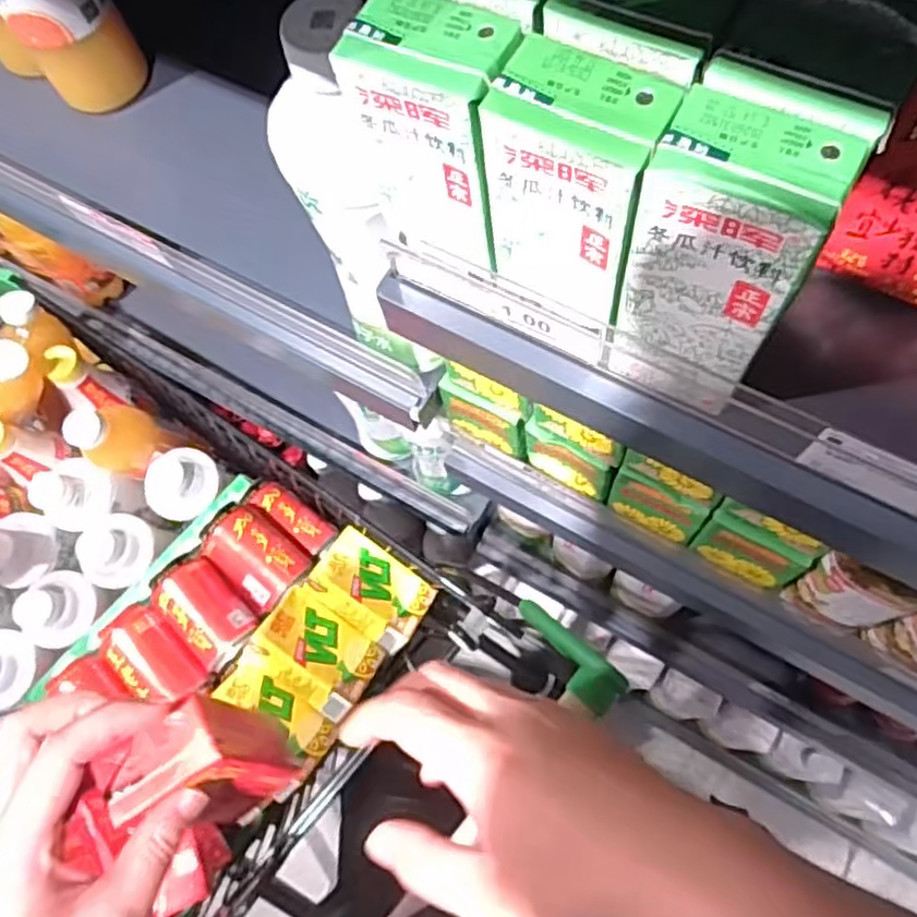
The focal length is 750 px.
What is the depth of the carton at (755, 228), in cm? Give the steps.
Endpoints: (781, 109), (634, 383)
Physical size ~ 11.3 cm
Size in pixels = sqrt((781 - 634)**2 + (383 - 109)**2) = 311 px
Distance from the camera = focal length * physical size / size in pixels = 750 * 11.3 / 311 = 27.3 cm
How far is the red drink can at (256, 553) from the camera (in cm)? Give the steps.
Endpoints: (214, 521), (287, 590)
Physical size ~ 10.4 cm
Size in pixels = sqrt((287 - 214)**2 + (590 - 521)**2) = 100 px
Distance from the camera = focal length * physical size / size in pixels = 750 * 10.4 / 100 = 78.0 cm
